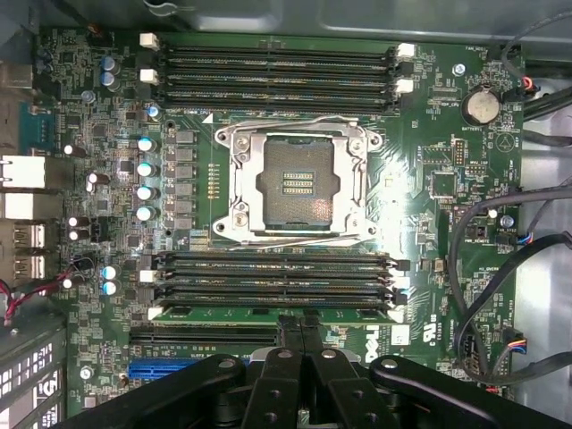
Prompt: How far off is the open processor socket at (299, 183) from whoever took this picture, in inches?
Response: approximately 8.6 inches

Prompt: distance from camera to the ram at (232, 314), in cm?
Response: approximately 20.9 centimetres

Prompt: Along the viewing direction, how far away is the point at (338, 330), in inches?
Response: approximately 8.8 inches

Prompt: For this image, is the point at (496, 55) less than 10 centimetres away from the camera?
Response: no

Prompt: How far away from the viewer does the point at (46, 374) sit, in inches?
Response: approximately 8.0 inches

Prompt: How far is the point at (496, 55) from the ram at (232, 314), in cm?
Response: approximately 23.0 centimetres

